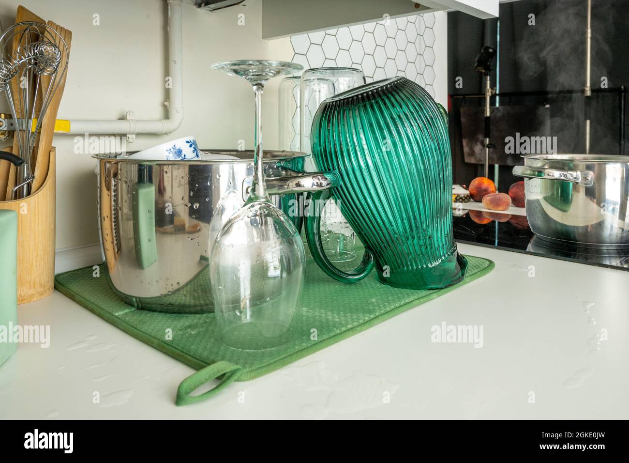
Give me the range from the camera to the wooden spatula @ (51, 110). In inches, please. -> 32.6 in
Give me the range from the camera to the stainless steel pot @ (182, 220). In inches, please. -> 30.1 in
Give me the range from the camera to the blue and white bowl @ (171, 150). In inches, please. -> 31.3 in
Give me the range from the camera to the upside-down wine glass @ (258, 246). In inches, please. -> 27.2 in
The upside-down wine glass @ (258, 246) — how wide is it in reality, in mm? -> 76 mm
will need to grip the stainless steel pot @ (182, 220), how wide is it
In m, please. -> 0.209 m
